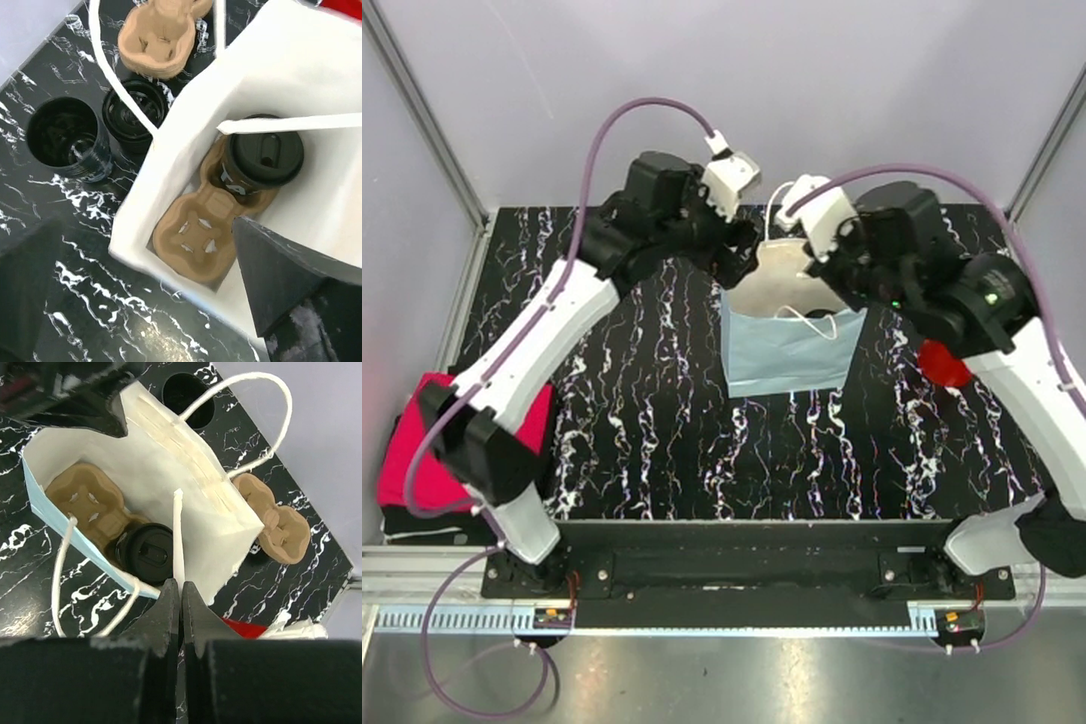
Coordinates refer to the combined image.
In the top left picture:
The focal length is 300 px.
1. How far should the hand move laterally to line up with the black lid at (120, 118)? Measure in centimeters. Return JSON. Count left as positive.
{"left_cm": 4.4}
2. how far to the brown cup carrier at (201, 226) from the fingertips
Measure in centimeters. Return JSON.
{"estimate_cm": 29.8}
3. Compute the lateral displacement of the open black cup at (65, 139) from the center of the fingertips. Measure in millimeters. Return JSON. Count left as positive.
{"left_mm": 121}
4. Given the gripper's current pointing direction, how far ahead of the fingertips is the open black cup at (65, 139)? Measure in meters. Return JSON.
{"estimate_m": 0.228}
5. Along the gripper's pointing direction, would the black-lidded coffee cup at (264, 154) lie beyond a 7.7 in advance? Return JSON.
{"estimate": false}
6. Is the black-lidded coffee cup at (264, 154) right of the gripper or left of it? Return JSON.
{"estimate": "right"}
